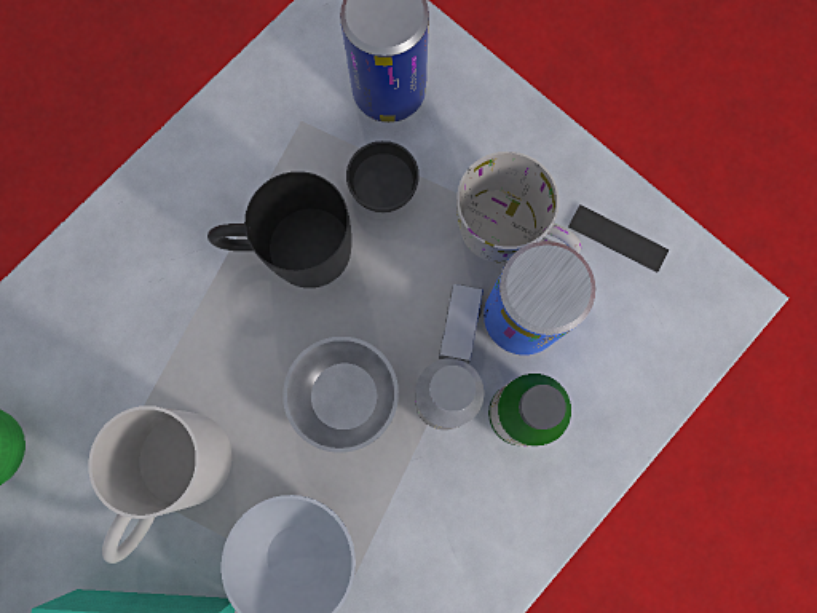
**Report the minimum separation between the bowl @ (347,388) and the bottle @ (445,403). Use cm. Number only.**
1.3

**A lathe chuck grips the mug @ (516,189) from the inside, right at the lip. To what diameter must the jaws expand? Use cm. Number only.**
7.6

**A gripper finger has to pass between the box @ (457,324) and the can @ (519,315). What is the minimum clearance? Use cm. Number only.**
0.5

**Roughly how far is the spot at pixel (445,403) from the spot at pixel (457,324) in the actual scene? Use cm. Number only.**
12.8

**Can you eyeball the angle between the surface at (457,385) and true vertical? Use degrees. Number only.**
90

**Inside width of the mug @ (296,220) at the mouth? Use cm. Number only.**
7.7

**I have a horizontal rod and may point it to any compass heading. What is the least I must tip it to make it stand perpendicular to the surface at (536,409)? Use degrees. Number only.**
90

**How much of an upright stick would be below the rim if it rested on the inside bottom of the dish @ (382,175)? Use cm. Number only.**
1.6

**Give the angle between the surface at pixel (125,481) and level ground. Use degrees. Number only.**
90

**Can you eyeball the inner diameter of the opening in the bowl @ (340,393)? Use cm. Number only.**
8.4

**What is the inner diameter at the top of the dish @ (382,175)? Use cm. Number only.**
5.7

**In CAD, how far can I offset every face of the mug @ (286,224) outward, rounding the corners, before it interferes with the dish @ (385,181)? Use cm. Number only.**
1.7

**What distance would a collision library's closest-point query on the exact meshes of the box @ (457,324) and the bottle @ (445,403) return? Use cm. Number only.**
0.8

